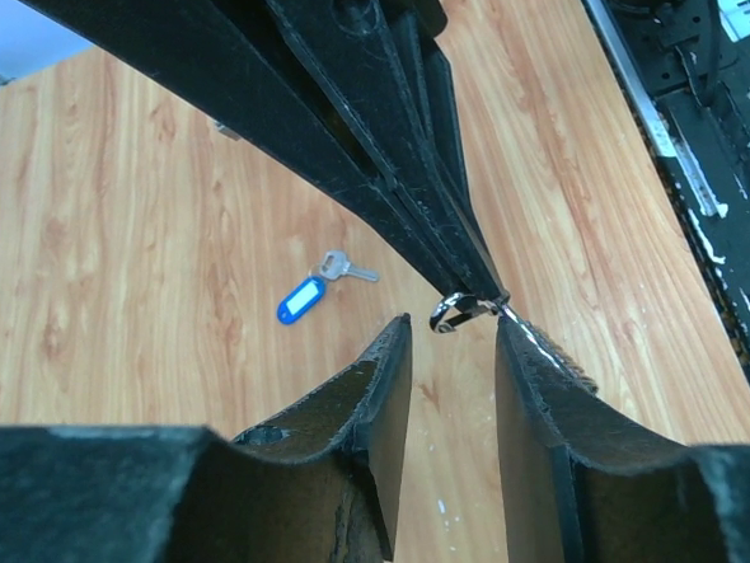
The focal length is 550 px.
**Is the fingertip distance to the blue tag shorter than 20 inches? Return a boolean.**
true

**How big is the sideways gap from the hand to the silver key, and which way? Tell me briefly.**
Should be 4 inches left.

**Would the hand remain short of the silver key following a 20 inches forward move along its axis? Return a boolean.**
false

